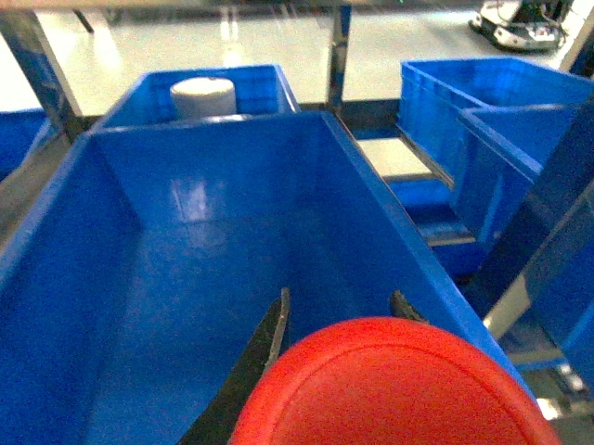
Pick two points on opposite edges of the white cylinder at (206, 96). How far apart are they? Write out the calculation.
Real size ≈ 13.7 cm
Edge pixels: (172, 100), (235, 94)
Size in pixels = √((235 − 172)² + (100 − 94)²) = 63 px
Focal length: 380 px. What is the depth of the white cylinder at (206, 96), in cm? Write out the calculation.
Distance from the camera = focal length × real size ÷ size in pixels = 380 × 13.7 ÷ 63 = 82.6 cm
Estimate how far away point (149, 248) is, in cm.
57.2
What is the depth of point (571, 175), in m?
0.25
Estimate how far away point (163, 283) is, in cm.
52.0
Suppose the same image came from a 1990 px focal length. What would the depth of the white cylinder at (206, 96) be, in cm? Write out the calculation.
Distance from the camera = focal length × real size ÷ size in pixels = 1990 × 13.7 ÷ 63 = 432.7 cm
